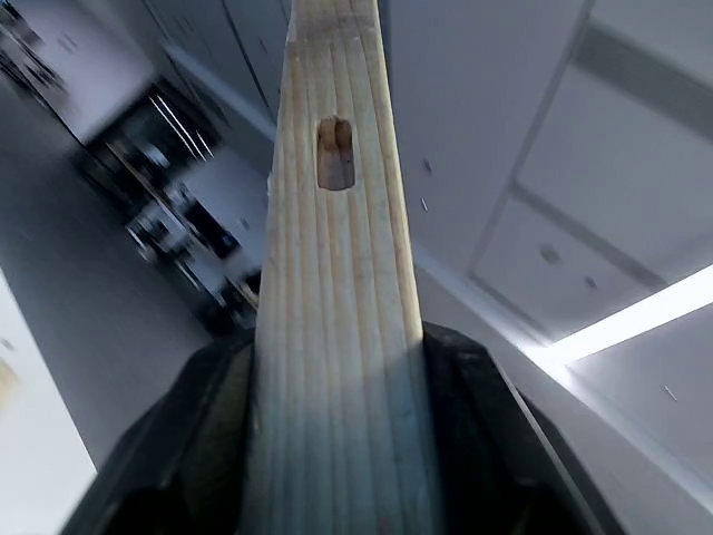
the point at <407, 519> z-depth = 65 mm.
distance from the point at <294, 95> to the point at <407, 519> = 122 mm.
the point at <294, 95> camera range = 112 mm.
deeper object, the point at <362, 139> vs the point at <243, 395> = The point at <362, 139>.
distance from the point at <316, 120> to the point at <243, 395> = 84 mm.
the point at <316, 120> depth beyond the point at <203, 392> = 45 mm.
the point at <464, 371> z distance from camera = 64 mm.
